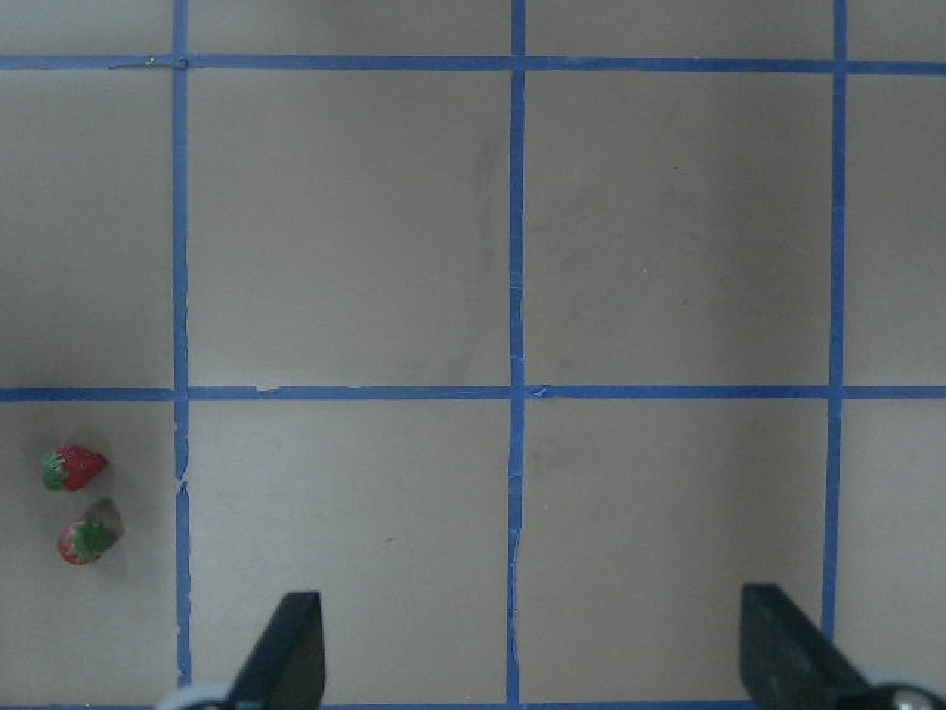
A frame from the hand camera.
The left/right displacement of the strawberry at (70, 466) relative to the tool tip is 29.5 centimeters left.
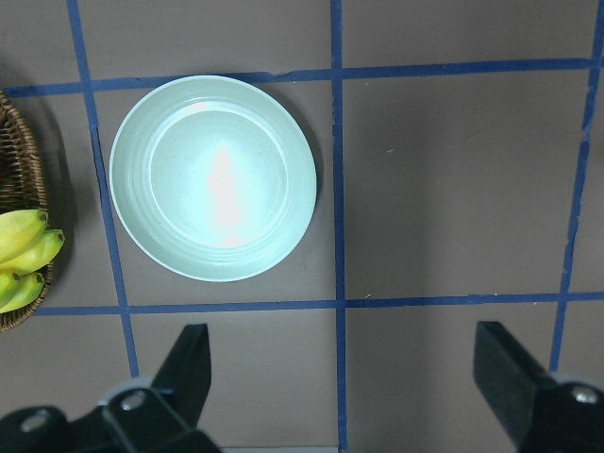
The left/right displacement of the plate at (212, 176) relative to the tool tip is 11.4 centimeters left.
